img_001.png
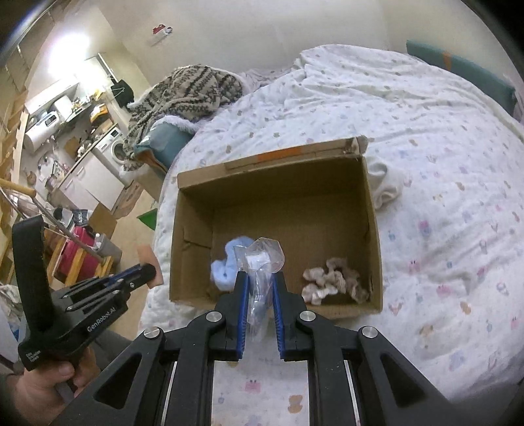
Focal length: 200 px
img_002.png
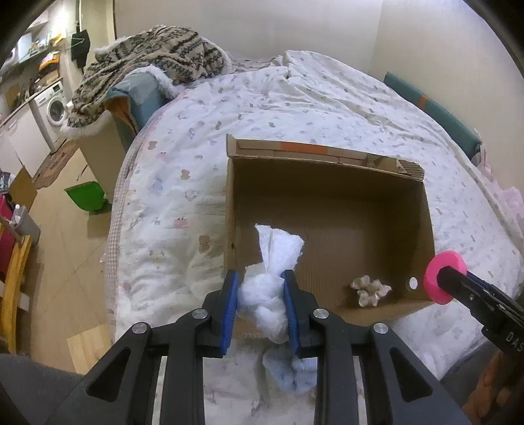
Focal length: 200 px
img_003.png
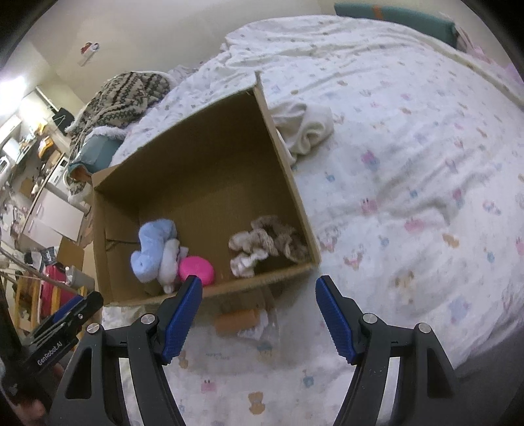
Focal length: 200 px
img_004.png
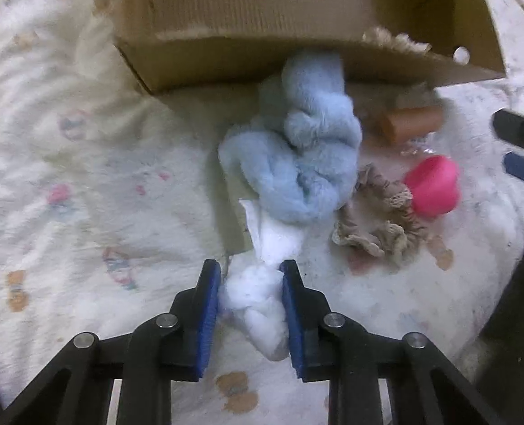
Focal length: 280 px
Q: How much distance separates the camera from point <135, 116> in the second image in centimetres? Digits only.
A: 35.2
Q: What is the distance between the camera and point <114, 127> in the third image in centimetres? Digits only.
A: 52.8
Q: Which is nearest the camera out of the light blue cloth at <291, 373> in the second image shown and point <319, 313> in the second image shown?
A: point <319, 313> in the second image shown
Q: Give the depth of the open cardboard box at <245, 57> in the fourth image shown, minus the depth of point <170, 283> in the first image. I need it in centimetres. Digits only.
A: -14.9
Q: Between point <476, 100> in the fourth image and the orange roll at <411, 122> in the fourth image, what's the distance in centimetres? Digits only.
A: 16.1
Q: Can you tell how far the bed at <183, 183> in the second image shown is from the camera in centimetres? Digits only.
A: 35.6
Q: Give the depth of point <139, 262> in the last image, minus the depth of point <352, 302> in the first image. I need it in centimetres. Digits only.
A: -9.4
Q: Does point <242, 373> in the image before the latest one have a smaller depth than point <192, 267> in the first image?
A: Yes
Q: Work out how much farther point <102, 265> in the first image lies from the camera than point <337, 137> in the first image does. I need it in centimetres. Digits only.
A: 71.3
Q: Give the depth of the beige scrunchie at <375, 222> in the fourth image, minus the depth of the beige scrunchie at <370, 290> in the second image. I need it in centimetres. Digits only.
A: -8.3
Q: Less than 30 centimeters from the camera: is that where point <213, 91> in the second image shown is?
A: No
